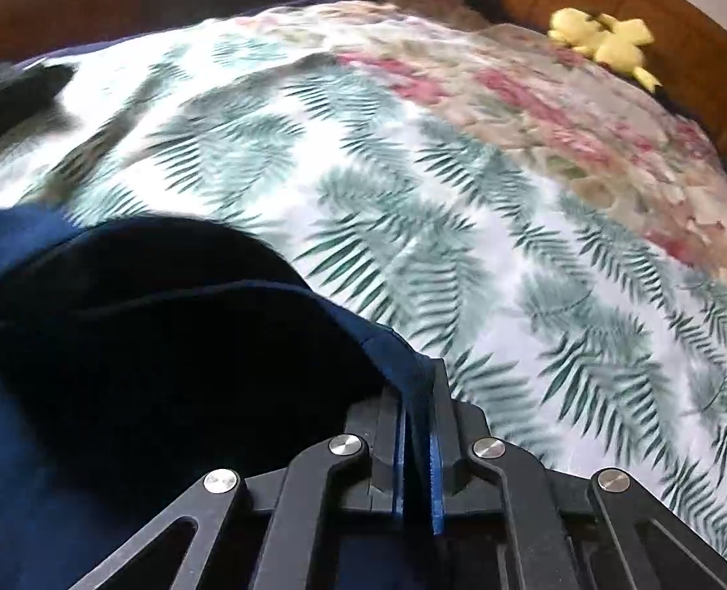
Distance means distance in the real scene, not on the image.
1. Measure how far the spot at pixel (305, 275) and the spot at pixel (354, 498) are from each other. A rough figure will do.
9 inches
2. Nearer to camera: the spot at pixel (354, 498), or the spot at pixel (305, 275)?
The spot at pixel (354, 498)
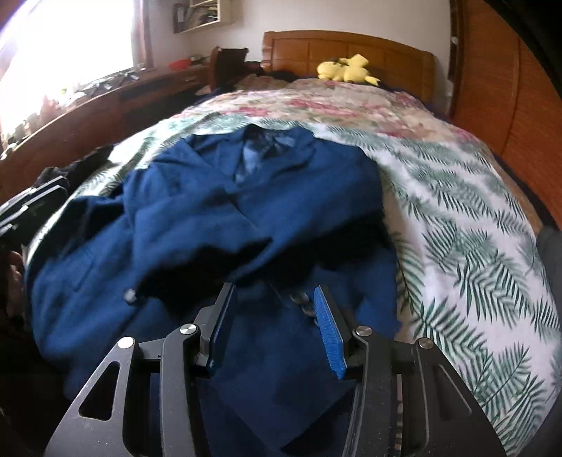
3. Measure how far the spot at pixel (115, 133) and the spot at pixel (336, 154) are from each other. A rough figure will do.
52 inches
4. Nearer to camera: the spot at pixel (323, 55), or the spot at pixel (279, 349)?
The spot at pixel (279, 349)
